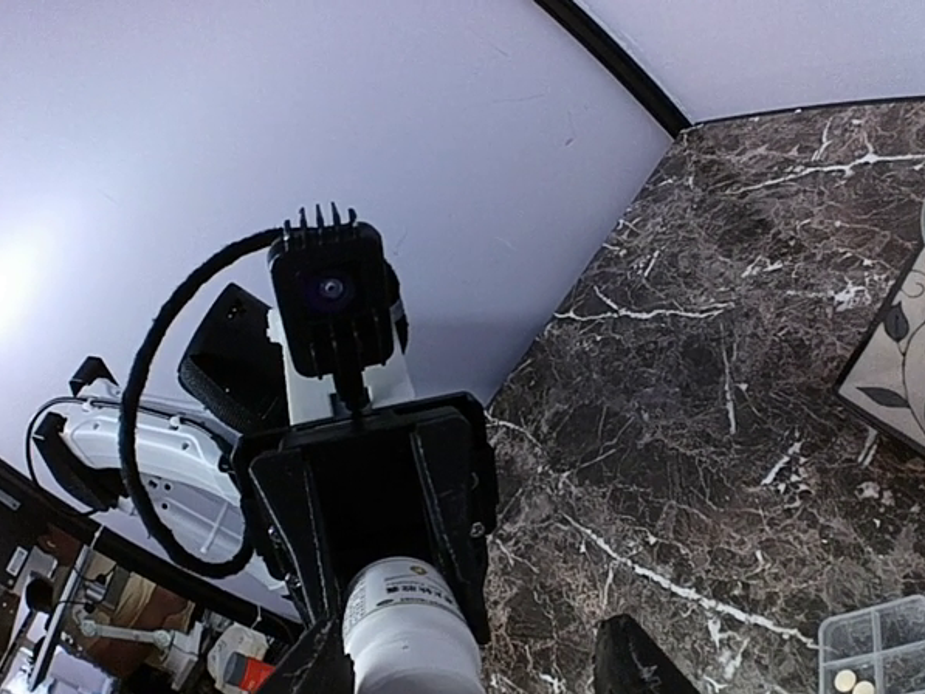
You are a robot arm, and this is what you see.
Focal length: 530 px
> How far does the hand have to reach forward to get level with the flowered plate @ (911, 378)?
It's 16.5 cm.
> how much do we translate the arm in the plane perpendicular to the gripper's axis to target the white bottle
Approximately 1.3 cm left and 0.6 cm down.
> For this image, determine the depth of the white bottle.
The depth is 9.9 cm.
> How far does the flowered plate sit to either side of the jaws?
Just about 27.2 cm right.
